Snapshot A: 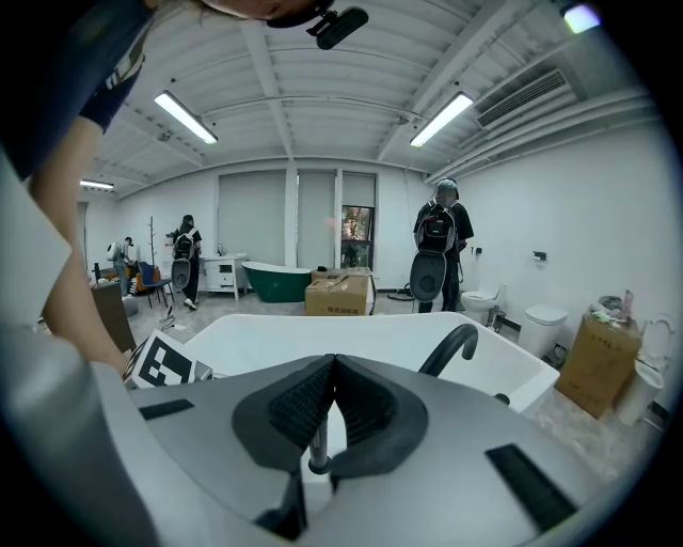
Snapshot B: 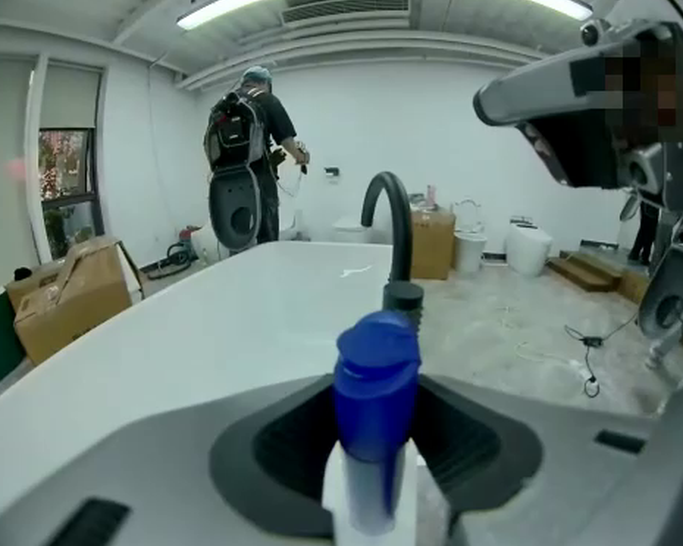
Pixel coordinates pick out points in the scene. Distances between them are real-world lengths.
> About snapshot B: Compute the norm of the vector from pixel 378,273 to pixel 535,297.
1.52m
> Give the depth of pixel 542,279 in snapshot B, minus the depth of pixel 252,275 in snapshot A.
-0.67m
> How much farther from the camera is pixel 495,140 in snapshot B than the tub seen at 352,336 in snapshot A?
1.05m
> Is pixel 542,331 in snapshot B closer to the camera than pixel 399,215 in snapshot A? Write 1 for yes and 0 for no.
1
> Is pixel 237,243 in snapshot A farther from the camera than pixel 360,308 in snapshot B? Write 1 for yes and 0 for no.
1
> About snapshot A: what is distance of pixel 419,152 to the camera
2.35m
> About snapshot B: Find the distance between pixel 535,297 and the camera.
1.44m
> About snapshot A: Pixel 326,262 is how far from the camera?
3.19m
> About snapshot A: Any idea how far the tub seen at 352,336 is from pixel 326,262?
2.43m
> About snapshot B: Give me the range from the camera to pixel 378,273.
1.03m
